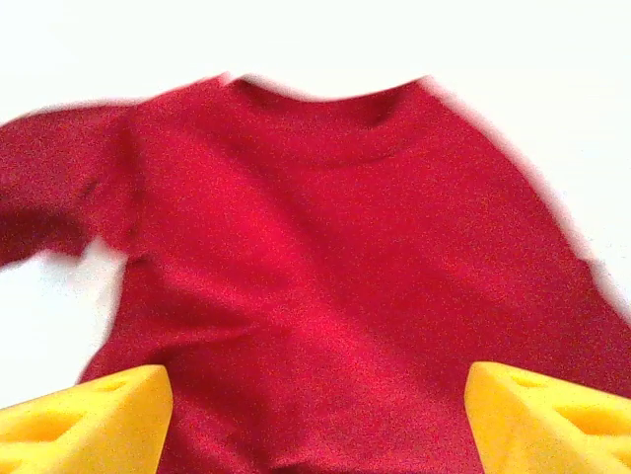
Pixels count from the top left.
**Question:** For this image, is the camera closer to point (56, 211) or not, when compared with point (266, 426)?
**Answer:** Nope

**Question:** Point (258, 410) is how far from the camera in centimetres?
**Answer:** 27.0

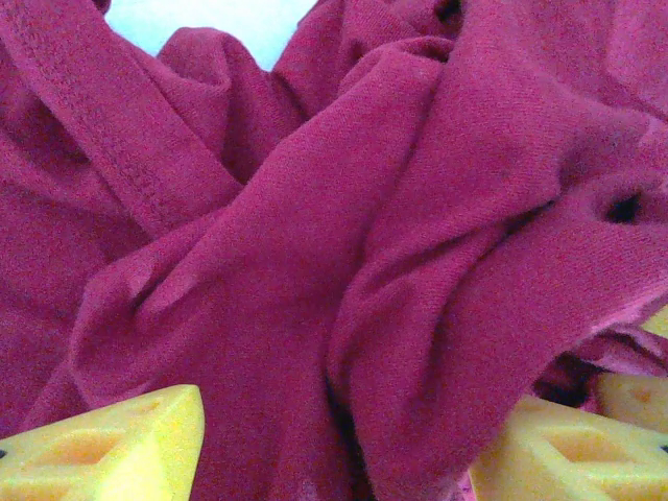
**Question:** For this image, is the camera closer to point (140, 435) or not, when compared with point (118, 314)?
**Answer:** Yep

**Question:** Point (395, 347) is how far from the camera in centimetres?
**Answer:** 8.5

